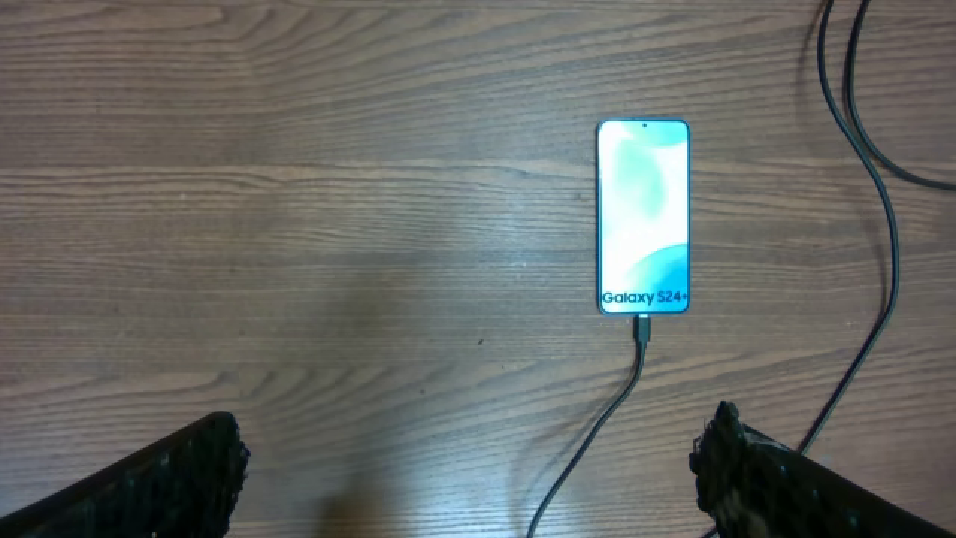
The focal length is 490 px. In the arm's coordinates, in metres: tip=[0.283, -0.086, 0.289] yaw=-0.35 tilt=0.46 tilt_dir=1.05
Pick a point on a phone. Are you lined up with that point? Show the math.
Phone: at (643, 142)
Going straight down, the gripper lands at: (446, 308)
Gap right in the picture ≈ 0.157 m
Gap up in the picture ≈ 0.135 m
Picture right, in the arm's axes = (cos(yaw), sin(yaw)) = (cos(-0.35), sin(-0.35)) = (0.939, -0.343)
Picture up, in the arm's axes = (-sin(yaw), cos(yaw)) = (0.343, 0.939)
Move = gap right × picture right + gap up × picture up = 0.157 × (0.939, -0.343) + 0.135 × (0.343, 0.939) = (0.194, 0.073) m
New position = tip + move = (0.283, -0.086) + (0.194, 0.073) = (0.477, -0.013) m
Distance to move = √(0.194² + 0.073²) = 0.207 m
Lined up (within 0.02 m)? 0.207 ≥ 0.02, so no
